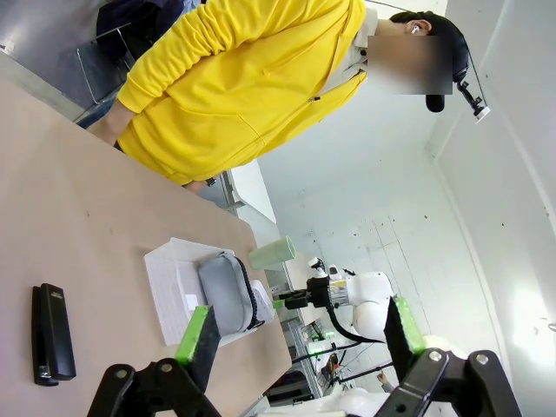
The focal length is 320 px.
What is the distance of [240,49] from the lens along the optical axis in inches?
23.58

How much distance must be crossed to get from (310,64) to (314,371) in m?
1.763

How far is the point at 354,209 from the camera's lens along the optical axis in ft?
9.797

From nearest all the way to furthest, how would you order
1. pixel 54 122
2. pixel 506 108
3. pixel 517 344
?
1. pixel 54 122
2. pixel 506 108
3. pixel 517 344

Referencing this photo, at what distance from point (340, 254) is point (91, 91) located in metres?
2.419

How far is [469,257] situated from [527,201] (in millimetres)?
887

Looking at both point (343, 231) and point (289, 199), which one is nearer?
point (343, 231)

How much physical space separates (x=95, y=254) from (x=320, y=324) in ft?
6.485

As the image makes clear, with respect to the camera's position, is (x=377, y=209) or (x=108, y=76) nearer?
(x=108, y=76)

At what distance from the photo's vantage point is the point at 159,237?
632 millimetres

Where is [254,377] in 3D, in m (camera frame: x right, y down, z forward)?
(-0.065, 0.447, 0.777)

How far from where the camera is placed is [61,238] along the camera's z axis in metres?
0.371

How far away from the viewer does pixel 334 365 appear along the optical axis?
2167mm

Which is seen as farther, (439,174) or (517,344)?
(439,174)

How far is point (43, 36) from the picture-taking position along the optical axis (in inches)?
49.93

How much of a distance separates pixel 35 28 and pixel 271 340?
2075 millimetres

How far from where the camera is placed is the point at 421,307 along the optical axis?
249.0 centimetres

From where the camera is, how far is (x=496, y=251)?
2.268m

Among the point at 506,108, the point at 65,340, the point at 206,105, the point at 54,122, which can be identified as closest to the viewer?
the point at 65,340

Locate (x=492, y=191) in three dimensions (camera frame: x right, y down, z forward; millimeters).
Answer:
(1788, -180, 2206)

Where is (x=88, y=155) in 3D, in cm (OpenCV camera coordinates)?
(-33.9, -10.2, 48.6)

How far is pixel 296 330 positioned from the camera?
1.906 m

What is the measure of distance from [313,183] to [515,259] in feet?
6.812
